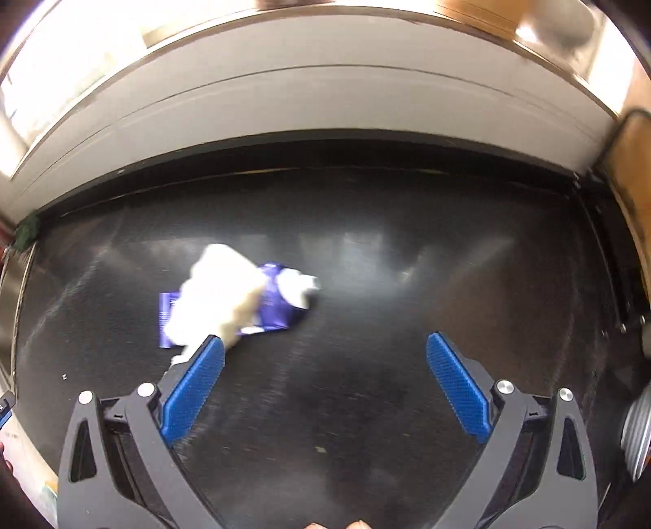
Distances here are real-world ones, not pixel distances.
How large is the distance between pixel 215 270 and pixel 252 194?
125mm

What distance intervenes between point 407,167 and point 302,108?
139 millimetres

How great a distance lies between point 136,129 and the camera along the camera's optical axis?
213 mm

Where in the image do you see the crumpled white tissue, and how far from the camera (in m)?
[215,294], 0.171 m

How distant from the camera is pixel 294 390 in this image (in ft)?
0.59

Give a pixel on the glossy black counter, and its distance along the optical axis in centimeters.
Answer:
(365, 426), 16.6 centimeters

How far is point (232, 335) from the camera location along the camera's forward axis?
186 millimetres

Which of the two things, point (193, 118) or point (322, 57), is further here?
point (193, 118)

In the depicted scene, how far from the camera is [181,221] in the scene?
0.26 m

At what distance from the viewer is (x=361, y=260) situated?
0.23 meters

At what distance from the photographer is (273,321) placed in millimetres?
196

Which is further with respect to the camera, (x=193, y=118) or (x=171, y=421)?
(x=193, y=118)

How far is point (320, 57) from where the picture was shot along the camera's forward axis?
0.17m

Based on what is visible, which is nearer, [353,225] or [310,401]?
[310,401]

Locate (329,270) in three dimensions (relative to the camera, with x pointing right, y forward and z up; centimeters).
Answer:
(0.2, 22.2, -0.3)

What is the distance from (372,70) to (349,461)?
345 millimetres

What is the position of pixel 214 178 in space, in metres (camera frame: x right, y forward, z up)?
(-0.144, 0.281, 0.113)

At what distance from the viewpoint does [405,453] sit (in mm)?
153

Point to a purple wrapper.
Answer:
(281, 313)

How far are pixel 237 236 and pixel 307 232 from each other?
2.82 inches
